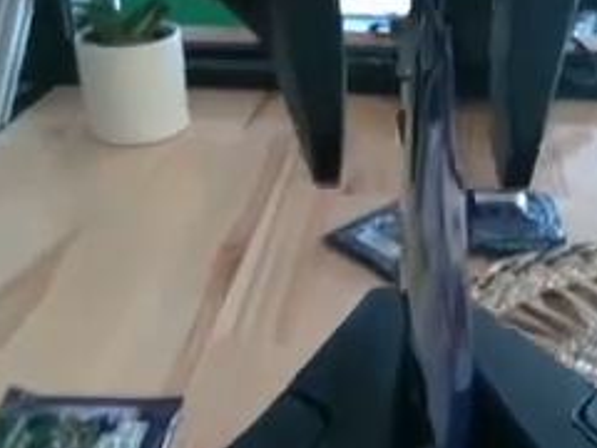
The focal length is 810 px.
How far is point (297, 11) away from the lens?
0.121m

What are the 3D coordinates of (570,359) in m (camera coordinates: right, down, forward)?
(0.121, 0.060, 0.354)

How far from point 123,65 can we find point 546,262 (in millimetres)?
319

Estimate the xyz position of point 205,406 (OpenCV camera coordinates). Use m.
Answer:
(-0.039, 0.077, 0.349)

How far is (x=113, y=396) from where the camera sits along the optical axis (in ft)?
1.168

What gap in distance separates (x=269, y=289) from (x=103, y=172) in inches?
7.46

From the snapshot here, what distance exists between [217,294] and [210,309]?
0.015 m

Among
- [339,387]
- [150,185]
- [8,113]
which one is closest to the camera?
[339,387]

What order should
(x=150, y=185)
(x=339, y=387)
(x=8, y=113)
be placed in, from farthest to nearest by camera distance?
(x=8, y=113)
(x=150, y=185)
(x=339, y=387)

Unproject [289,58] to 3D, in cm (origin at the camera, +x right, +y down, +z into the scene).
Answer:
(-0.1, -2.5, 11.9)

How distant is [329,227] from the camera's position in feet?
1.561

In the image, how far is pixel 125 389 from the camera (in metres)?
0.361

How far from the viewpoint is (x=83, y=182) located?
54.3cm

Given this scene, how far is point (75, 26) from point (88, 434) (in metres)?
0.458

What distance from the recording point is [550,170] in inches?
20.83

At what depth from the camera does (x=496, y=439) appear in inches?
2.88

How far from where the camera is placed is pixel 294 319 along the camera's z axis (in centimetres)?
39.8

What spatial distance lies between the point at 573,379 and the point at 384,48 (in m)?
0.658

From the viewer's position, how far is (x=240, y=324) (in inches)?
15.61

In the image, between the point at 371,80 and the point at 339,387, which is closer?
the point at 339,387

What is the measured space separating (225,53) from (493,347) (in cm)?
66.2
